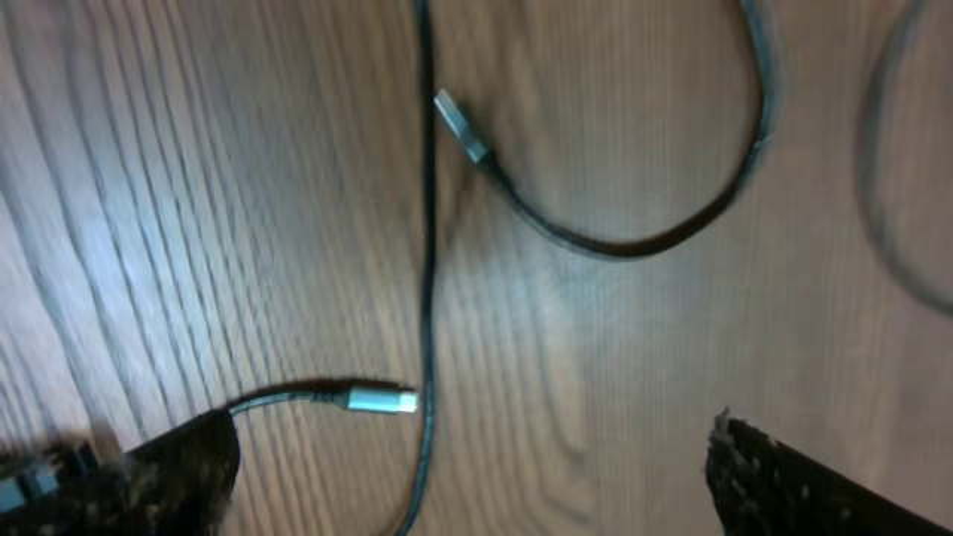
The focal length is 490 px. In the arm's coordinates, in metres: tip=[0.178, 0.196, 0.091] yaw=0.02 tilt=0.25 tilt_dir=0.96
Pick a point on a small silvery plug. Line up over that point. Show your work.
Small silvery plug: at (384, 401)
Spot straight below the gripper: (437, 285)
Error right in the picture ≈ -0.023 m
Error up in the picture ≈ -0.051 m
Picture right, in the arm's axes = (cos(yaw), sin(yaw)) = (cos(0.02), sin(0.02)) = (1.000, 0.020)
Picture up, in the arm's axes = (-sin(yaw), cos(yaw)) = (-0.020, 1.000)
Move = error right × picture right + error up × picture up = -0.023 × (1.000, 0.020) + (-0.051) × (-0.020, 1.000) = (-0.022, -0.051) m
Goal = tip + move = (0.178, 0.196) + (-0.022, -0.051) = (0.156, 0.145) m
Distance to move = √((-0.022)² + (-0.051)²) = 0.056 m
Lined up before the move (within 0.02 m)? 0.056 ≥ 0.02, so no
